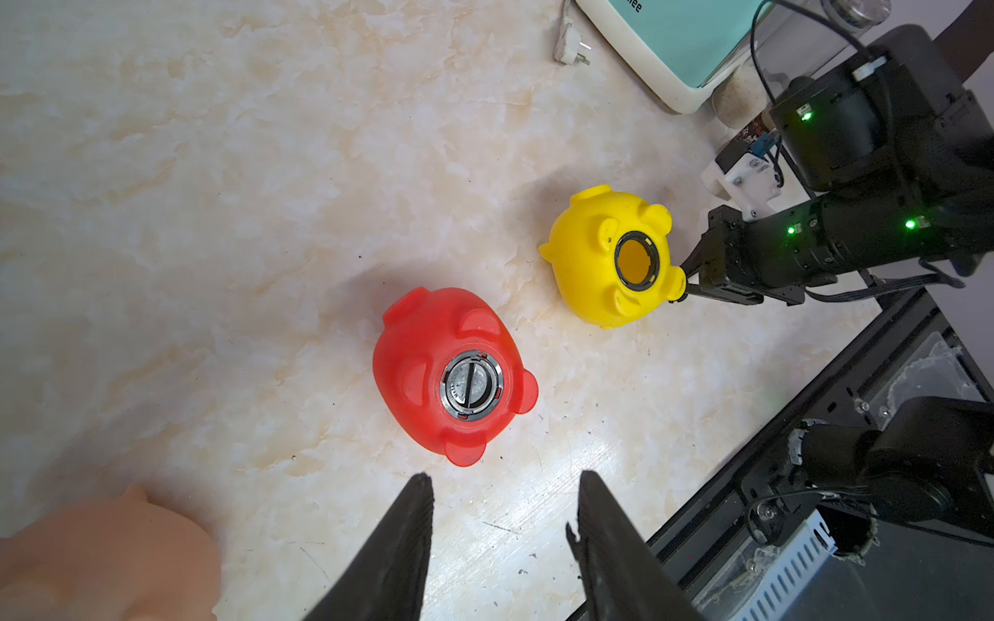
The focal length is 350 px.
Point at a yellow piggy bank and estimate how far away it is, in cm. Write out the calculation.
Pixel: (605, 251)
Edge pixels: (583, 191), (645, 314)
Size in the image = sqrt((645 - 583)^2 + (314 - 191)^2) = 138 px
Physical size ≈ 11.1 cm
Distance from the camera = focal length * physical size / size in the image = 350 * 11.1 / 138 = 28.2 cm
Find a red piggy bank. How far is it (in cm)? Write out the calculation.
Pixel: (453, 380)
Edge pixels: (389, 309), (504, 427)
Size in the image = sqrt((504 - 389)^2 + (427 - 309)^2) = 165 px
Physical size ≈ 11.4 cm
Distance from the camera = focal length * physical size / size in the image = 350 * 11.4 / 165 = 24.2 cm
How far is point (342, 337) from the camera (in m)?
0.310
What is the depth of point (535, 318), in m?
0.354
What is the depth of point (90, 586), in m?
0.172
